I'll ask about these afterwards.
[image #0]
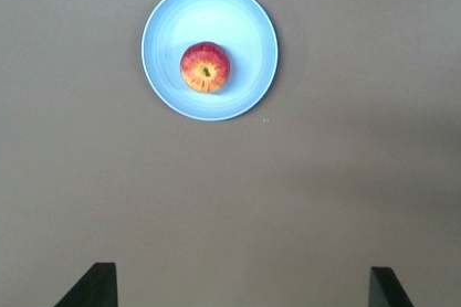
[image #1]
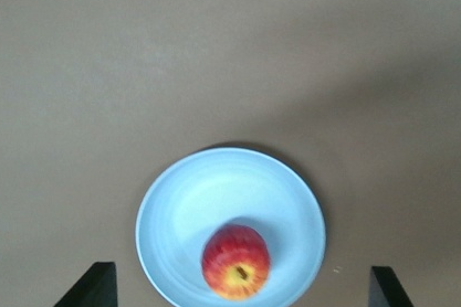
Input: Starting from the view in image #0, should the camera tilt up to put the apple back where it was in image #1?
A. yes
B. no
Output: A
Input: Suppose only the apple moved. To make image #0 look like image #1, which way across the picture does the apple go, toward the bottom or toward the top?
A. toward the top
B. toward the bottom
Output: B
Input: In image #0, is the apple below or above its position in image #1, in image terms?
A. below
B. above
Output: B
